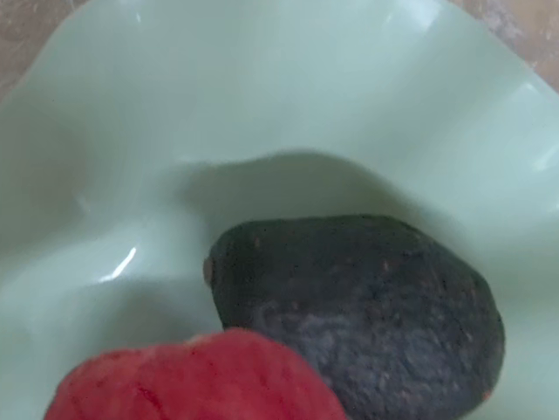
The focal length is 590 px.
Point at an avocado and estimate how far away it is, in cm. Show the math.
Pixel: (356, 291)
Endpoints: (256, 221), (479, 403)
Apparent span = √((479 − 256)² + (403 − 221)²) = 288 px
Actual span ≈ 8.0 cm
Distance from the camera = focal length × actual span / apparent span = 590 × 8.0 / 288 = 16.4 cm
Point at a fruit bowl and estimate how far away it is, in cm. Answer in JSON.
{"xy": [216, 101], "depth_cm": 17.1}
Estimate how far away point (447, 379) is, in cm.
16.3
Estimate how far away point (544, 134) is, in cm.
16.8
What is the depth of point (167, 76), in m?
0.158
